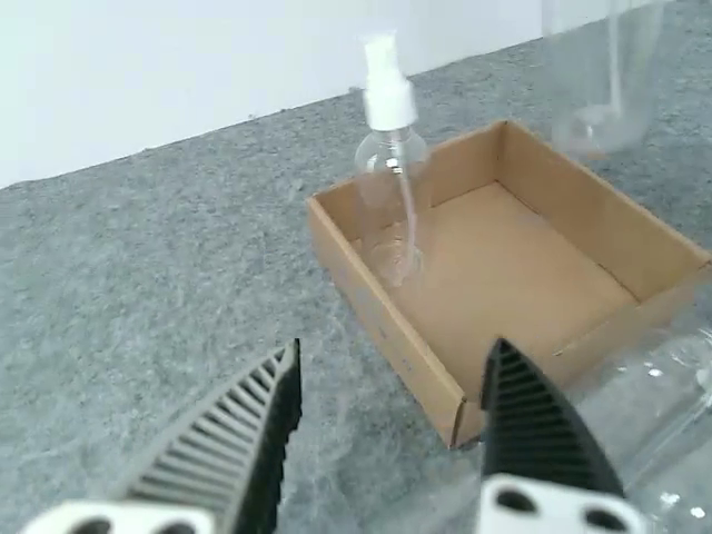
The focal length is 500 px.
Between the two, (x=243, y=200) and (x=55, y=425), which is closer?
(x=55, y=425)

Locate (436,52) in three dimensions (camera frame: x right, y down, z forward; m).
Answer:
(0.087, -0.202, 0.487)

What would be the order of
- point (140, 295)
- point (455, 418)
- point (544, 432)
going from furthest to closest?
point (140, 295)
point (455, 418)
point (544, 432)

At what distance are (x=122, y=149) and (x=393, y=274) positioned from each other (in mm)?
282

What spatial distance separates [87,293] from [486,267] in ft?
0.838

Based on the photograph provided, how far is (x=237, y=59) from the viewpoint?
425 mm

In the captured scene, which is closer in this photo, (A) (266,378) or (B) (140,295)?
(A) (266,378)

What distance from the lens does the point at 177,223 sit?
36.4 centimetres

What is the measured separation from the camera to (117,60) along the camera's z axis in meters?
0.392

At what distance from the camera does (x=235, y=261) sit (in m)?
0.337

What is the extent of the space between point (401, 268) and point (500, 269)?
0.205 ft

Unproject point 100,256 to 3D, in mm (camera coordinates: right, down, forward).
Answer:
(-169, -5, 350)

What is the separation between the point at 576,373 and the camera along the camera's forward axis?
251 millimetres

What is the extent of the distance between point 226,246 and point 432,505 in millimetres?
208

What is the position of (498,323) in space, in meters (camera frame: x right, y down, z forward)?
(0.088, 0.035, 0.293)

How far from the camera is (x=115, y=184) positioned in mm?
393

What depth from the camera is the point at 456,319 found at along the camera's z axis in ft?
0.972

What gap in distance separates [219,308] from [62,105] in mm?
226

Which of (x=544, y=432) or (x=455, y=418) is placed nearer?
(x=544, y=432)

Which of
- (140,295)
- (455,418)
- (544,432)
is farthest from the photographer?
(140,295)

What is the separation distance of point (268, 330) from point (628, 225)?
0.212m

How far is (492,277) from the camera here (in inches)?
12.27

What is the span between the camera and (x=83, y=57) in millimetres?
384
